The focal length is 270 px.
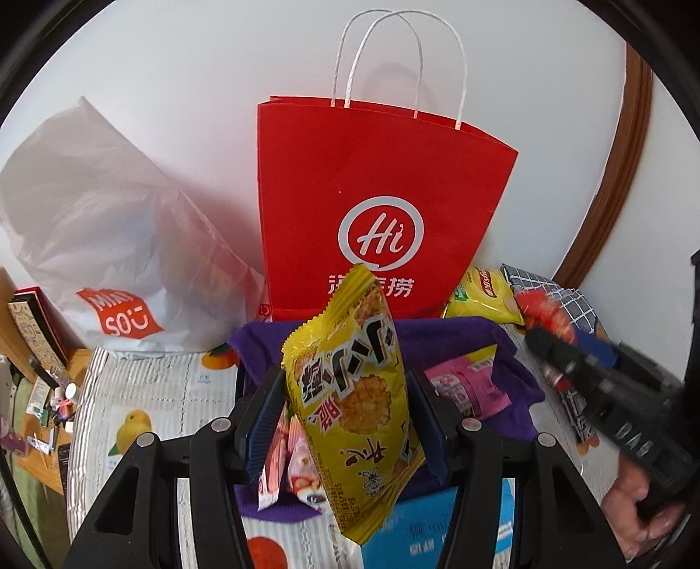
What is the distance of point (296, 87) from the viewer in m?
0.227

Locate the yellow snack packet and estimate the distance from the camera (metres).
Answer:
(350, 403), 0.087 metres

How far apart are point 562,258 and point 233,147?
2.383 feet

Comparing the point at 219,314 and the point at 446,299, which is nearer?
the point at 219,314

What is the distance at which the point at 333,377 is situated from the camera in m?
0.090

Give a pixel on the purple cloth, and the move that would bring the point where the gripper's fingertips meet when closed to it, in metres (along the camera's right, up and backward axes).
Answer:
(499,337), offset (0.218, -0.013, -0.203)

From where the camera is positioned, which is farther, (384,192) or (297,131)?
(384,192)

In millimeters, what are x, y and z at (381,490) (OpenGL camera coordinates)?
(14, -72, -85)

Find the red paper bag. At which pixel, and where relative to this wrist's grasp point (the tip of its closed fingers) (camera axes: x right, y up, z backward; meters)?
(376, 184), offset (0.027, 0.135, -0.079)

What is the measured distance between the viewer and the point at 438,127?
0.560 ft

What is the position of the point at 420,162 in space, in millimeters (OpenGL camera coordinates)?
(63, 117, -195)

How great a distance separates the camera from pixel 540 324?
132 millimetres

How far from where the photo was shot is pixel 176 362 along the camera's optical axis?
288 mm

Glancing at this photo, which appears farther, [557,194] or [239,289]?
[557,194]

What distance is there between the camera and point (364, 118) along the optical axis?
16.5 centimetres

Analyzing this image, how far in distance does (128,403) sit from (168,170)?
29.7 cm

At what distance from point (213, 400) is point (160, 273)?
155mm

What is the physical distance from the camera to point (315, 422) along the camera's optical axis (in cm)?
8.9

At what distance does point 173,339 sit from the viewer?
251mm
